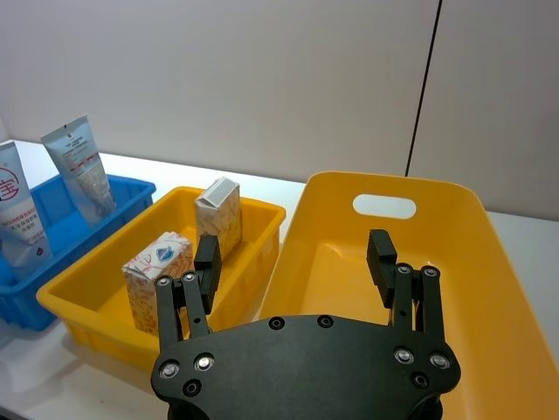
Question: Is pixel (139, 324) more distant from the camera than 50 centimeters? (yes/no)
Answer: No

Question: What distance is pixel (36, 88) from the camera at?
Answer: 76.7 centimeters

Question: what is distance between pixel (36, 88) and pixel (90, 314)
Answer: 69.2 centimeters

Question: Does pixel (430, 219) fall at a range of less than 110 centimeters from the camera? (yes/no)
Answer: Yes

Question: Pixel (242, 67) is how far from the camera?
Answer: 60.0 centimeters

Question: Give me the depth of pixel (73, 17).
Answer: 63.8 centimeters

